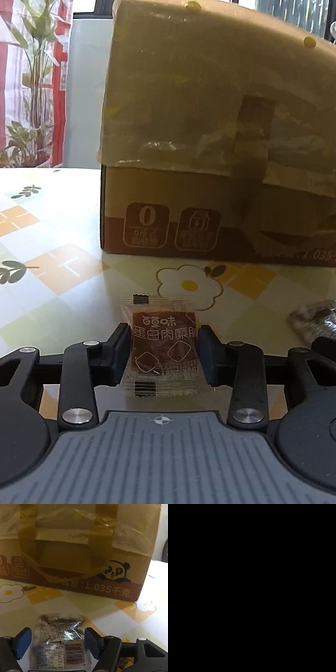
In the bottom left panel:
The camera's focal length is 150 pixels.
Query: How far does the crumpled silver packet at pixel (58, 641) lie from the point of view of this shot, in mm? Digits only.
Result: 158
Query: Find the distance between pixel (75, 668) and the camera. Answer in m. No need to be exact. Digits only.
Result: 0.12
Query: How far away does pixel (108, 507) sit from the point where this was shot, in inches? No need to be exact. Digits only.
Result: 7
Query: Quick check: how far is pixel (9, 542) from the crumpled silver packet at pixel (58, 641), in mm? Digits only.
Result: 175
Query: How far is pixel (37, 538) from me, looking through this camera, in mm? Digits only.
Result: 199
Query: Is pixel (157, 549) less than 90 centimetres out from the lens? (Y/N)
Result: N
